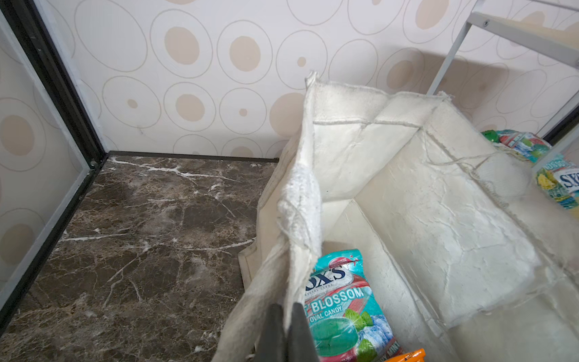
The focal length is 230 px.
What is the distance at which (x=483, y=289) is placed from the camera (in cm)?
20.9

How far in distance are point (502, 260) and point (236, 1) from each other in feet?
1.557

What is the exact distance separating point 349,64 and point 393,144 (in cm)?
31.1

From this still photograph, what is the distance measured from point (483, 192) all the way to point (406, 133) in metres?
0.082

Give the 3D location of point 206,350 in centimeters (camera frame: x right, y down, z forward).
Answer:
(-10.7, 20.4, 28.3)

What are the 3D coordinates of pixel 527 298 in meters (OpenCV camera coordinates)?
(0.195, 0.090, 0.188)

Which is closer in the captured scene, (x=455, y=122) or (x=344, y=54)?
(x=455, y=122)

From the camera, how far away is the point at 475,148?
0.207 meters

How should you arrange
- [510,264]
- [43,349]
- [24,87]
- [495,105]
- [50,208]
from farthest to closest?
[495,105], [50,208], [24,87], [43,349], [510,264]

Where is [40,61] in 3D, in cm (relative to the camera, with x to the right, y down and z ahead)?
(-40.5, -18.2, 36.5)

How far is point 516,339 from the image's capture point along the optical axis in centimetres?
19.0

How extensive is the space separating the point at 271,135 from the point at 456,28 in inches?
16.71

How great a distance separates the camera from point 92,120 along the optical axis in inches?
18.51

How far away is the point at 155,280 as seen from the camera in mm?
330

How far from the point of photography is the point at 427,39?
0.471m

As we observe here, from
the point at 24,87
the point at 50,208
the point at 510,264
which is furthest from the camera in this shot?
the point at 50,208

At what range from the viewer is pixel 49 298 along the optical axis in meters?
0.291

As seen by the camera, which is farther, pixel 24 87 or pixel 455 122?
pixel 24 87

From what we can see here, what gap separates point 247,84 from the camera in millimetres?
475

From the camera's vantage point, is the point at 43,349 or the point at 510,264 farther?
the point at 43,349

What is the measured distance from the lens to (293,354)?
0.217 ft

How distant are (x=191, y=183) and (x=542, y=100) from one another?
89.1 centimetres

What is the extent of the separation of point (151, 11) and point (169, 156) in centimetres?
25.4
